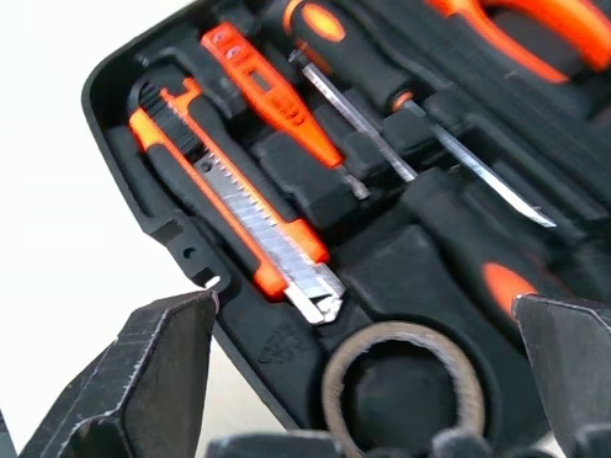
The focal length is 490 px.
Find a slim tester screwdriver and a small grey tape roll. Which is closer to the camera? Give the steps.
Slim tester screwdriver: at (253, 75), depth ≈ 22.5 cm
Small grey tape roll: at (404, 390), depth ≈ 16.5 cm
Compare the depths: 16.5 < 22.5
Answer: small grey tape roll
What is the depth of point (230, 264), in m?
0.188
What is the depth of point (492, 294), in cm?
16.9
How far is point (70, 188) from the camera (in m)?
0.239
